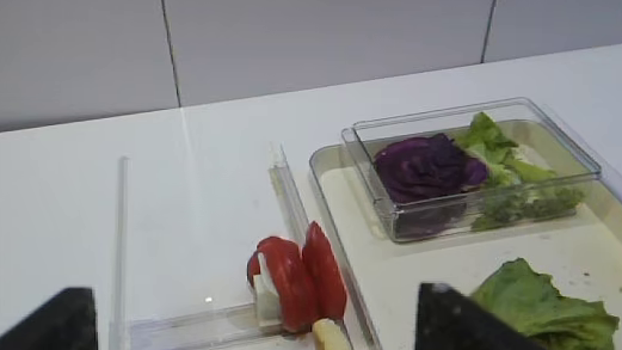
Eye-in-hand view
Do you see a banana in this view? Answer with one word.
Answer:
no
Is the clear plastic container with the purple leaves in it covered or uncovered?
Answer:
uncovered, with no lid
What is the forward (approach-axis) distance from the jaw tips to the spot at pixel (296, 276) (centimetres)?
Answer:
28.0 cm from the fingertips.
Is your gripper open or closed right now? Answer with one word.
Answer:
open
Left of the end effector or right of it, where's the spot at pixel (296, 276)?
Answer:
Should be right.
